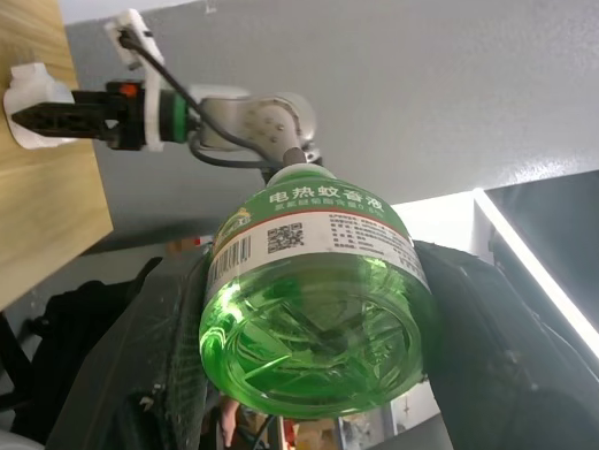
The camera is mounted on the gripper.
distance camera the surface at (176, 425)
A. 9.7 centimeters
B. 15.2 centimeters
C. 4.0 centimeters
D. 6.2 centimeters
D
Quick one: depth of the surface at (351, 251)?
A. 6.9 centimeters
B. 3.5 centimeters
A
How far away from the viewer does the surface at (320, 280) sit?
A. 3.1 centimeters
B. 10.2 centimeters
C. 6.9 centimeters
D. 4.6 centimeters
C
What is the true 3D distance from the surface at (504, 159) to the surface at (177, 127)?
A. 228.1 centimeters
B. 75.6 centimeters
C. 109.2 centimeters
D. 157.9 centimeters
B
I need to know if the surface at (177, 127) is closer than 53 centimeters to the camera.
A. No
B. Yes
B
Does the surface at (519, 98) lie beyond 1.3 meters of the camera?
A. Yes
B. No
B
